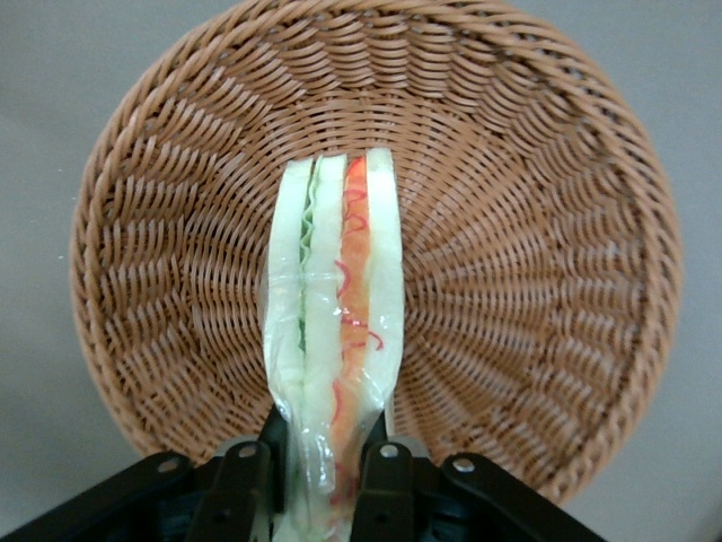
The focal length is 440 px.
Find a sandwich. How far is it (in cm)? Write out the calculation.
Position in the image: (336, 328)
Opposite edges: (263, 344), (403, 344)
Apparent size = 403 − 263 = 140 px
Actual size ≈ 4.7 cm
Distance = focal length × actual size / apparent size = 440 × 4.7 / 140 = 14.8 cm
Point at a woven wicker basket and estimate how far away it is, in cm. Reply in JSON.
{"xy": [542, 226], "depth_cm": 24.1}
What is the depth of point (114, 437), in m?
0.295
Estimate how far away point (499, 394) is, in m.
0.263
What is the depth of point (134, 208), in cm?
22.1
